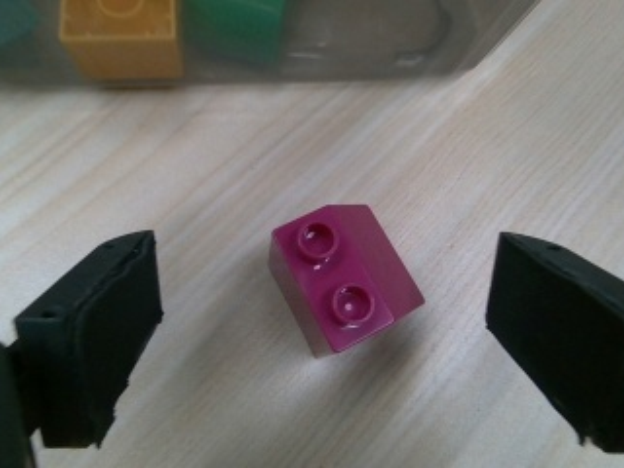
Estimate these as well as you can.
Q: Quick one: the magenta brick at (346, 279) or the surface at (426, 273), which is farther out from the camera? Format: JSON
A: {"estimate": "surface at (426, 273)"}
Q: Quick one: the surface at (63, 57) or the surface at (375, 135), which is farther out from the camera? Format: JSON
A: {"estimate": "surface at (375, 135)"}
Q: Quick one: the surface at (558, 402) or the surface at (116, 225), which is farther out from the camera? Format: JSON
A: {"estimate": "surface at (116, 225)"}
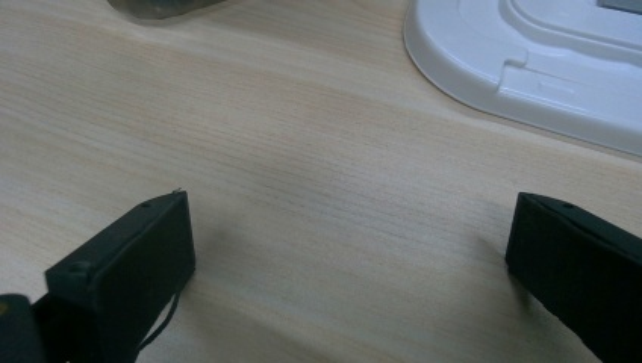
Q: Quick one: the surface at (155, 238) or the lid at (532, 68), which is farther out from the camera? Format: JSON
A: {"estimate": "lid at (532, 68)"}
Q: Quick one: the surface at (77, 229) or the surface at (427, 100), which is farther out from the camera? Format: JSON
A: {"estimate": "surface at (427, 100)"}
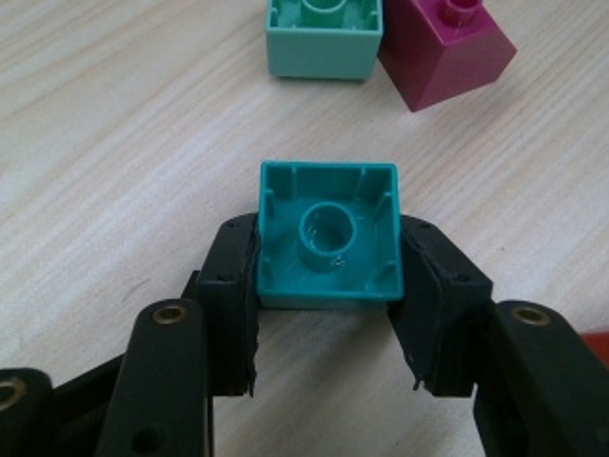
Q: Quick one: the surface at (84, 174) or the teal block at (328, 233), which is farther out from the camera? Format: JSON
A: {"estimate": "surface at (84, 174)"}
Q: Quick one: the surface at (231, 178) or the surface at (141, 339), which is farther out from the camera? Format: JSON
A: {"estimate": "surface at (231, 178)"}
